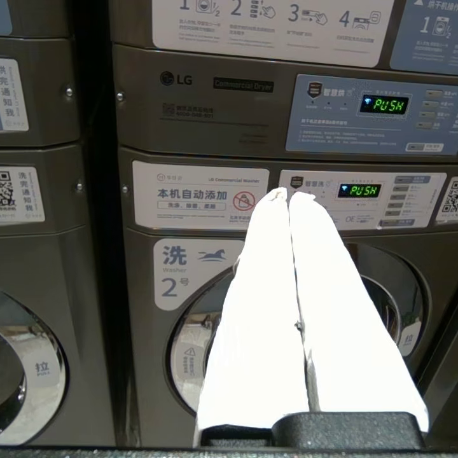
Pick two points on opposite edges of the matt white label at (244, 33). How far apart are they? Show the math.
True size ≈ 28.4 cm
Edges: (152, 33), (385, 33)
Size in the image = 385 − 152 = 233 px
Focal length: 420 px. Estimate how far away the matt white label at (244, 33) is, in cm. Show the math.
Depth = focal length × true size ÷ size in the image = 420 × 28.4 ÷ 233 = 51.2 cm
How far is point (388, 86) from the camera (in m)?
0.557
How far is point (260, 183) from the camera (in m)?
0.609
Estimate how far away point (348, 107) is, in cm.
56.3
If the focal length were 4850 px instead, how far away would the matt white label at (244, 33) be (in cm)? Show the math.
Depth = focal length × true size ÷ size in the image = 4850 × 28.4 ÷ 233 = 591.2 cm
